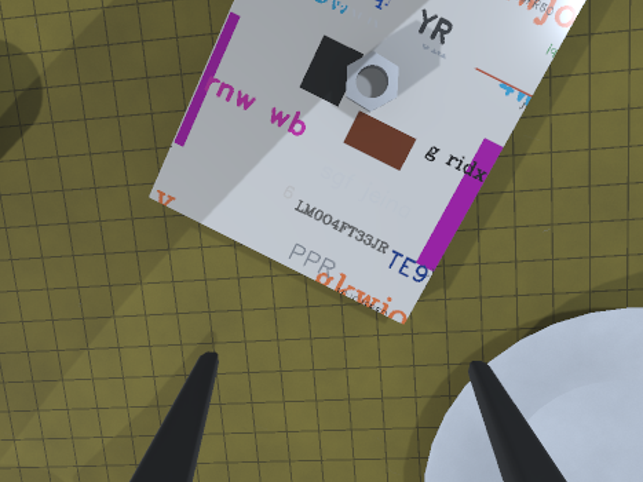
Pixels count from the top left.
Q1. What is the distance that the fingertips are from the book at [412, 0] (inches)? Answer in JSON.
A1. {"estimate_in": 8.0}

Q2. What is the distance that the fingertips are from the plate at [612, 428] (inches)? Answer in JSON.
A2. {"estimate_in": 10.3}

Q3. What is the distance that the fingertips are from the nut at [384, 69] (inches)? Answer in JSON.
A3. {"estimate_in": 6.7}

